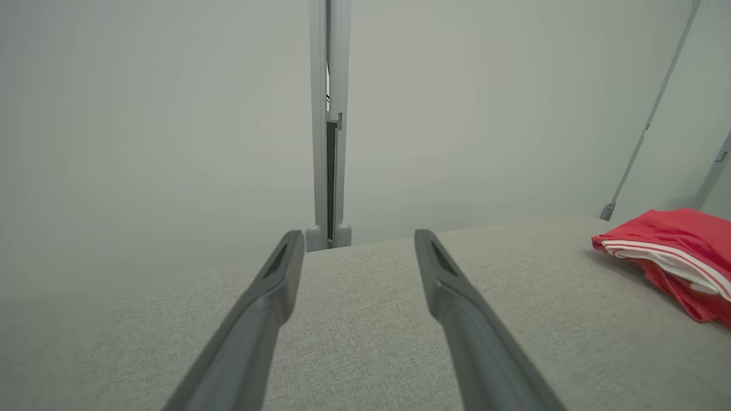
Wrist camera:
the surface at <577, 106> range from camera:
76.4cm
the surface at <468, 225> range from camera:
84.9cm
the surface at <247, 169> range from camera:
58.1cm
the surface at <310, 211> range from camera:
67.3cm
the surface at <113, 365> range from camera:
20.6cm
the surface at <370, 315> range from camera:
26.2cm
